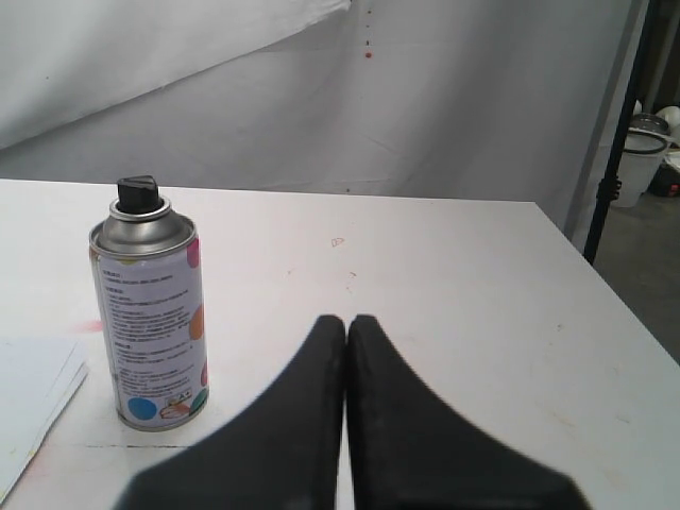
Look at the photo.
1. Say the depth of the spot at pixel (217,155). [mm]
It's 940 millimetres away.
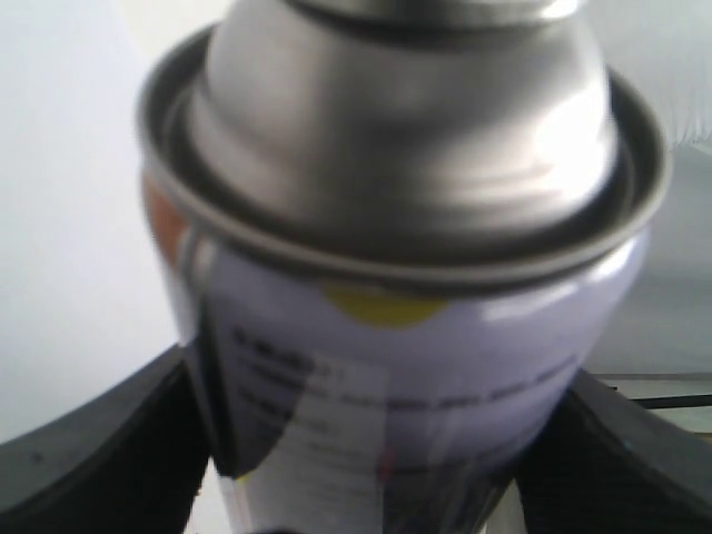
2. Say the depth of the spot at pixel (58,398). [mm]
It's 160 millimetres away.
